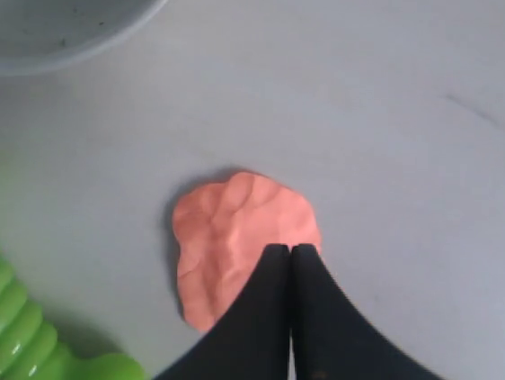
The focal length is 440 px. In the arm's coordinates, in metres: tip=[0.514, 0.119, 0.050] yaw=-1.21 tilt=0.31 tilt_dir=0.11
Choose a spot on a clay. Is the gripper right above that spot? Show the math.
Clay: at (226, 221)
Spot straight below the gripper: (274, 223)
Gap right in the picture ~ -0.020 m
Gap up in the picture ~ 0.001 m
Picture right, in the arm's axes = (cos(yaw), sin(yaw)) = (cos(-1.21), sin(-1.21)) = (0.353, -0.936)
Picture up, in the arm's axes = (-sin(yaw), cos(yaw)) = (0.936, 0.353)
Move = gap right * picture right + gap up * picture up = -0.020 * (0.353, -0.936) + 0.001 * (0.936, 0.353) = (-0.006, 0.019) m
Goal = tip + move = (0.514, 0.119) + (-0.006, 0.019) = (0.508, 0.138) m
Length of the move = sqrt((-0.006)**2 + 0.019**2) = 0.01992 m
Lined up (within 0.02 m)? 0.01992 < 0.02, so yes
